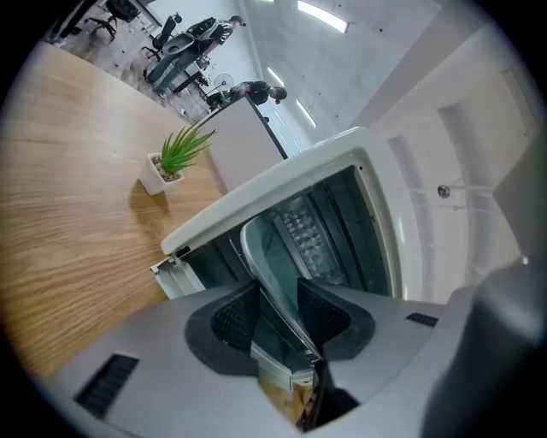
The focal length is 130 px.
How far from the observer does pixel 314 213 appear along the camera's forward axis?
0.33 meters

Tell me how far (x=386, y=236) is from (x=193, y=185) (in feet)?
1.18

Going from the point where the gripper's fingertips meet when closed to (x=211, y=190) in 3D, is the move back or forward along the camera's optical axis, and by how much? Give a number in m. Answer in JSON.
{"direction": "forward", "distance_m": 0.230}

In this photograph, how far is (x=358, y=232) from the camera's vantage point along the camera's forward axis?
157 millimetres

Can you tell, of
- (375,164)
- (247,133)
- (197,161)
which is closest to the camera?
(375,164)

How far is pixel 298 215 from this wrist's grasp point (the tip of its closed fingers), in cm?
25.1

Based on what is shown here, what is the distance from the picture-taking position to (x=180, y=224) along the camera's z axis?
189mm

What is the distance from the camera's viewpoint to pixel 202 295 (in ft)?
0.20

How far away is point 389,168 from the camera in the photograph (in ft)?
0.29

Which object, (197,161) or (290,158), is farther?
(197,161)

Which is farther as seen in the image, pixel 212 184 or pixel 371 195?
pixel 212 184

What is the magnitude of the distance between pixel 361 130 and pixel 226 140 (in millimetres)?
479

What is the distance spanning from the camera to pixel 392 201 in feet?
0.30

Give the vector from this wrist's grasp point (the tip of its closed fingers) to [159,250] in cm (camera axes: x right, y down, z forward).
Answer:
(-16.3, -1.0, 2.3)

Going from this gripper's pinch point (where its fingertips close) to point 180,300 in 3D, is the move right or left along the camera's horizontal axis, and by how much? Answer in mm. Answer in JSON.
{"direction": "left", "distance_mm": 59}

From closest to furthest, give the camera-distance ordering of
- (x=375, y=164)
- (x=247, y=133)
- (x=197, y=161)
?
(x=375, y=164) → (x=197, y=161) → (x=247, y=133)

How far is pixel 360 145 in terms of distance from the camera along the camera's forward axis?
0.09 meters

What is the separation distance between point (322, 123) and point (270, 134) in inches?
171.00

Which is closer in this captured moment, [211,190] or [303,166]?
[303,166]

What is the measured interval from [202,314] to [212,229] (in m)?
0.08

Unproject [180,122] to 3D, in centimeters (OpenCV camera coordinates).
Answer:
(-31.0, -30.6, 30.4)

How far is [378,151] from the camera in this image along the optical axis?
0.09 meters

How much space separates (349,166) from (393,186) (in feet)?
0.14

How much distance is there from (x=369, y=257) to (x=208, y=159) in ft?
1.70

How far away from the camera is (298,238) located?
0.36 m

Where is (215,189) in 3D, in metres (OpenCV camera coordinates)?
(-0.185, -0.084, 0.367)

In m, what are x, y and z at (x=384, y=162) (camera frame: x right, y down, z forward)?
(0.093, -0.047, 0.088)
